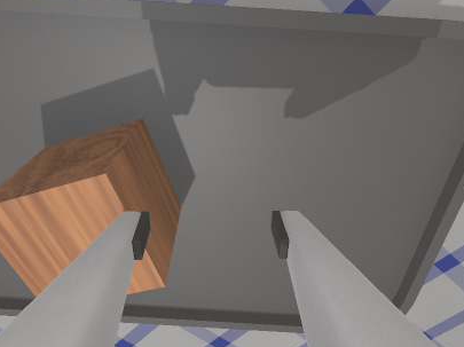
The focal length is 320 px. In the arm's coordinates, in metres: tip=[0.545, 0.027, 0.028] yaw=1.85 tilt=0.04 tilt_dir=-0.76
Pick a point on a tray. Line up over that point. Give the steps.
Tray: pixel (209, 123)
Spot straight below the gripper: (214, 151)
Gap right in the image ≈ -0.002 m
Gap up in the image ≈ 0.014 m
Image right, in the arm's axes = (cos(yaw), sin(yaw)) = (cos(1.85), sin(1.85)) = (-0.276, 0.961)
Image up, in the arm's axes = (-sin(yaw), cos(yaw)) = (-0.961, -0.276)
Move = gap right × image right + gap up × image up = -0.002 × (-0.276, 0.961) + 0.014 × (-0.961, -0.276) = (-0.013, -0.006) m
Target = tip + move = (0.545, 0.027) + (-0.013, -0.006) = (0.532, 0.021) m
Length of the move = √((-0.013)² + (-0.006)²) = 0.014 m
Lined up before the move (within 0.02 m)? 0.014 < 0.02, so yes
